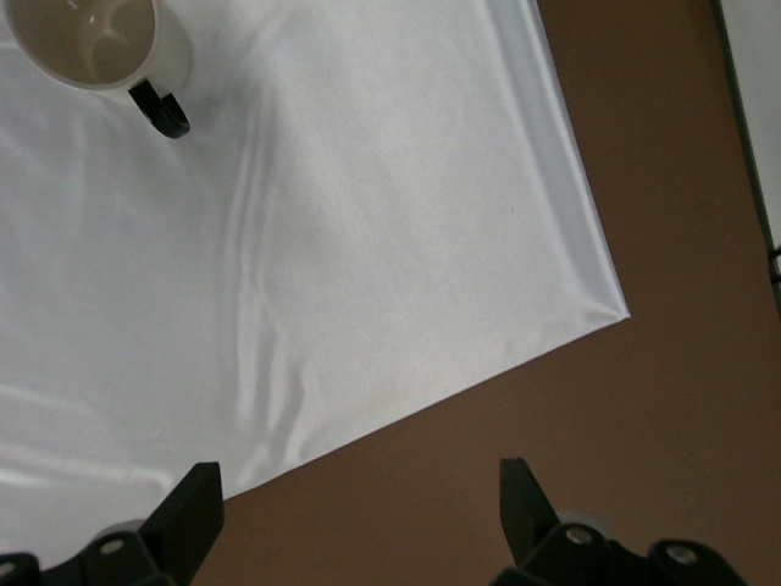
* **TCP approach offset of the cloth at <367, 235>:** 0.286 meters
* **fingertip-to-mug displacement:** Left: 0.207 meters; up: 0.231 meters; forward: 0.243 meters
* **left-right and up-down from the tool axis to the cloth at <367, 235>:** Left: 0.010 meters; up: 0.083 meters
